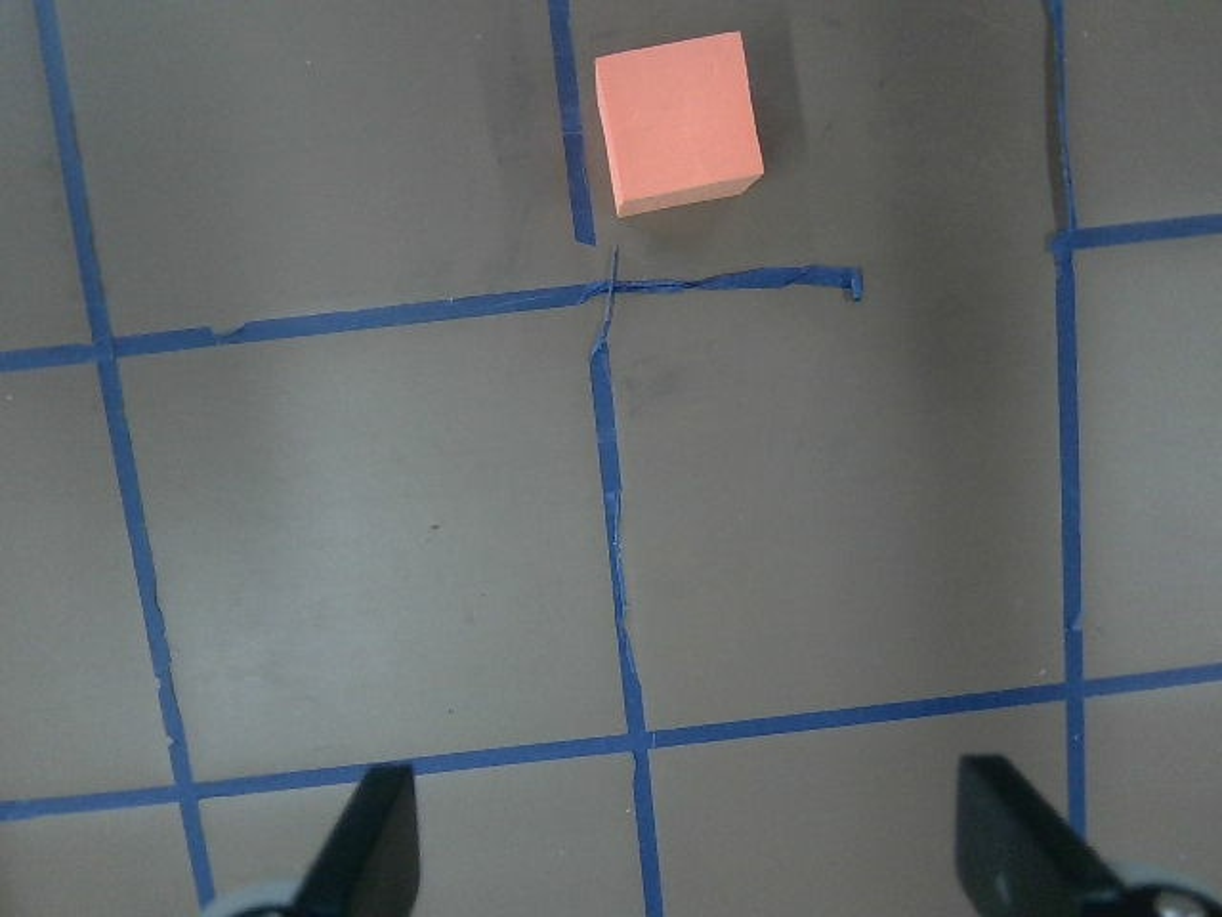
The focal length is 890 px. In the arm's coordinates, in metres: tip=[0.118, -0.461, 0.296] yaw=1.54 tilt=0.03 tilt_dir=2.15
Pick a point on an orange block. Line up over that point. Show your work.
Orange block: pixel (678, 125)
Spot straight below the gripper: (627, 526)
Error right in the picture ~ 0.024 m
Error up in the picture ~ 0.179 m
Picture right, in the arm's axes = (cos(yaw), sin(yaw)) = (cos(1.54), sin(1.54)) = (0.031, 1.000)
Picture up, in the arm's axes = (-sin(yaw), cos(yaw)) = (-1.000, 0.031)
Move = error right * picture right + error up * picture up = 0.024 * (0.031, 1.000) + 0.179 * (-1.000, 0.031) = (-0.178, 0.030) m
Target = tip + move = (0.118, -0.461) + (-0.178, 0.030) = (-0.060, -0.431) m
Length of the move = sqrt((-0.178)**2 + 0.030**2) = 0.181 m
Already lined up (within 0.02 m)? 0.181 >= 0.02, so no
